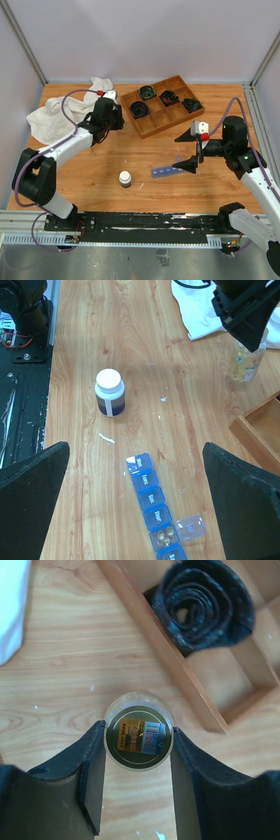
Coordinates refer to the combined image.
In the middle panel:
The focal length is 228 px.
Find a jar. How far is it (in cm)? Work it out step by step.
Pixel: (244, 361)
Edges: (236, 349), (262, 358)
Size in pixels = √((262 - 236)² + (358 - 349)²) = 28 px
Physical size ≈ 4.5 cm
Distance = focal length · physical size / size in pixels = 228 · 4.5 / 28 = 36.6 cm
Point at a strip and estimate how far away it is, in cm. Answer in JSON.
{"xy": [146, 480], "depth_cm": 35.5}
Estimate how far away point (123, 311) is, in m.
0.57
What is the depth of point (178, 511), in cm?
35.7
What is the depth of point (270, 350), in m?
0.54
